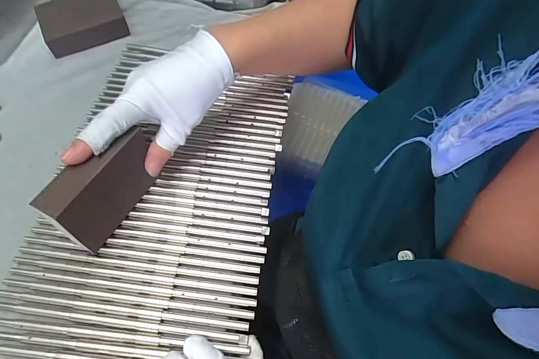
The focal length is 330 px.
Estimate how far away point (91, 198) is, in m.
0.265
